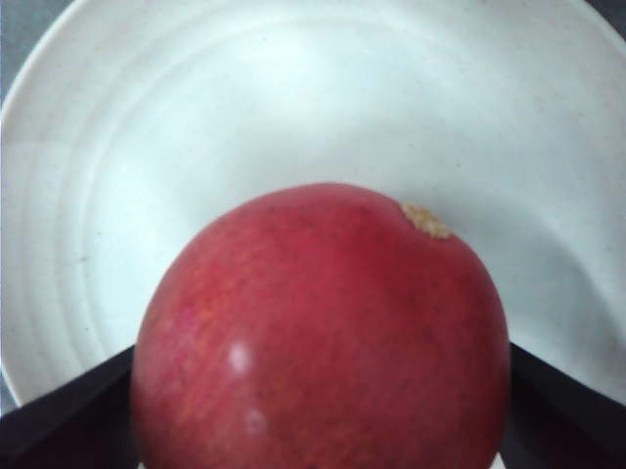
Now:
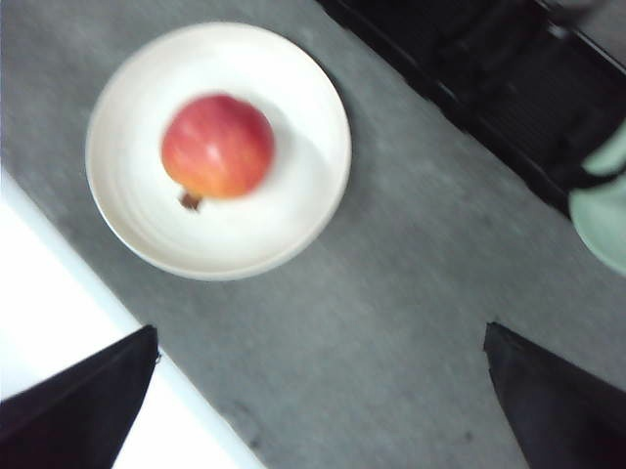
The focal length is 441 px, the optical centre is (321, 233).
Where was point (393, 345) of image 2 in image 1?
out of view
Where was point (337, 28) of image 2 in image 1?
out of view
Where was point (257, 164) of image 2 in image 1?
out of view
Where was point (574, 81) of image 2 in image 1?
out of view
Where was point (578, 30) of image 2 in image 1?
out of view
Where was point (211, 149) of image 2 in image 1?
out of view
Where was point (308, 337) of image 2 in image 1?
out of view
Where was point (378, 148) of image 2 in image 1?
out of view
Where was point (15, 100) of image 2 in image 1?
out of view
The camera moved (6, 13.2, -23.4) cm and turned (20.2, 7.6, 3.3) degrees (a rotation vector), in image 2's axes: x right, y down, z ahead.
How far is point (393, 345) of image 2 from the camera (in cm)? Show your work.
Match in image 1: out of view, so can't triangulate
Depth ≈ 34.3 cm
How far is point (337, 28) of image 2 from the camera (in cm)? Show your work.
Match in image 1: out of view, so can't triangulate
Depth ≈ 37.0 cm
